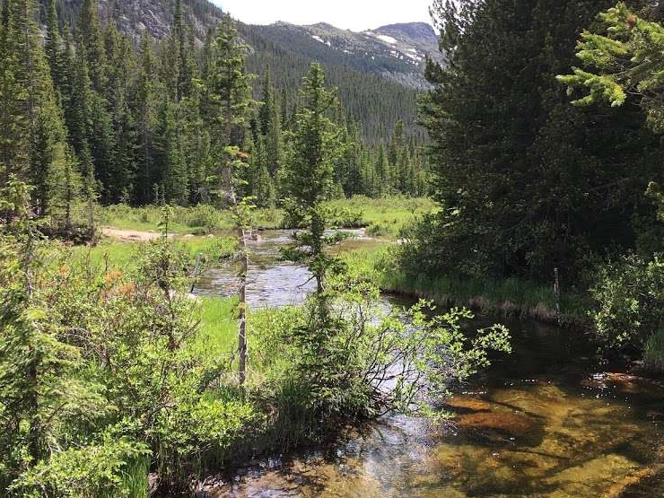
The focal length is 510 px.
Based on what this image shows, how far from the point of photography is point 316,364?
985 cm

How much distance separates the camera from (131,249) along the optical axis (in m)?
31.5

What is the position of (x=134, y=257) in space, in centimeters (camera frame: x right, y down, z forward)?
(-358, 17, 948)

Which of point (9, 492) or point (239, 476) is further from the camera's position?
point (239, 476)

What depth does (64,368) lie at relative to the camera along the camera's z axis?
6.30 m

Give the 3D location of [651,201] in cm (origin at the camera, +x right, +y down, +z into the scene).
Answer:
(1055, -156, 1657)

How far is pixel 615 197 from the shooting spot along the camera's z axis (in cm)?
1702

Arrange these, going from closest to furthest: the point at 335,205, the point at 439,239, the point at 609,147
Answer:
the point at 335,205 → the point at 609,147 → the point at 439,239

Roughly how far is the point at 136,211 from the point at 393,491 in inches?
2425

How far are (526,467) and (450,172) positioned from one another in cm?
1464

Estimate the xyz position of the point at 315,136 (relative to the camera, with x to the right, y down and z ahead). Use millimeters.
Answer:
(-318, -2230, 10362)

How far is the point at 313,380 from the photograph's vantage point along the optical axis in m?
9.92

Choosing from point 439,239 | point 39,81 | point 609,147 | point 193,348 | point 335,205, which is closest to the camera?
point 193,348

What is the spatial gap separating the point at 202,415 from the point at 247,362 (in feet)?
12.2

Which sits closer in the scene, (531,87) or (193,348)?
(193,348)

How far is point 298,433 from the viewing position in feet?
31.3

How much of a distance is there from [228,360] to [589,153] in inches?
600

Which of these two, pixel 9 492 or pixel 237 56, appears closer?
pixel 9 492

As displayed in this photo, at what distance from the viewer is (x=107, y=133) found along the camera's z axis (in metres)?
75.0

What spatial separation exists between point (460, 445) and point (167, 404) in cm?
547

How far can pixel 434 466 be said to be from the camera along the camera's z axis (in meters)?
8.90

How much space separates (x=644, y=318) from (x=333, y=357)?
9.04 meters

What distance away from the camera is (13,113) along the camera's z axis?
43050 millimetres
